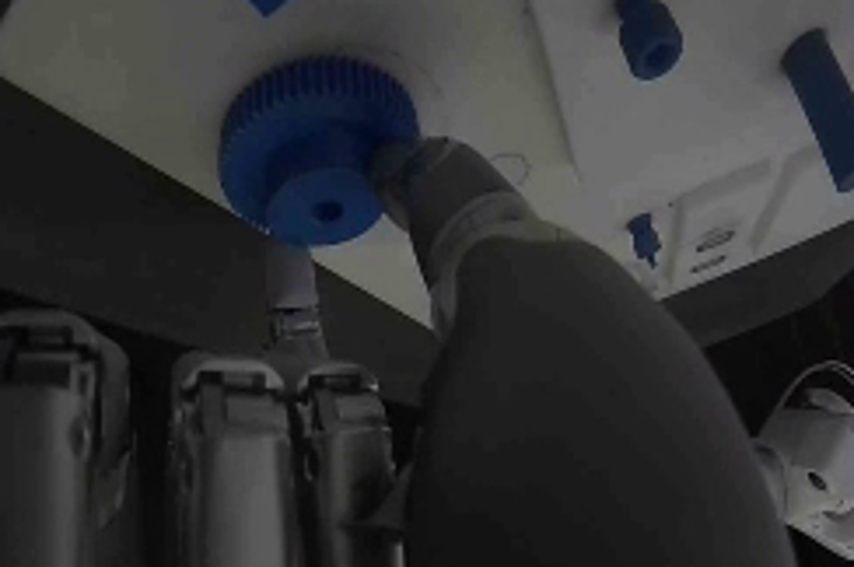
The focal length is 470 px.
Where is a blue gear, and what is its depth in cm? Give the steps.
Position in the image: (299, 145)
Endpoints: (231, 105), (369, 174)
Span in pixels = sqrt((369 - 231)^2 + (174 - 105)^2) = 154 px
True span ≈ 3.9 cm
Depth = focal length * true span / span in pixels = 470 * 3.9 / 154 = 11.9 cm
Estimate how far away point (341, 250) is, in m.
0.197
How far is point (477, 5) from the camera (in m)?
0.105
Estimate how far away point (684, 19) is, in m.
0.097
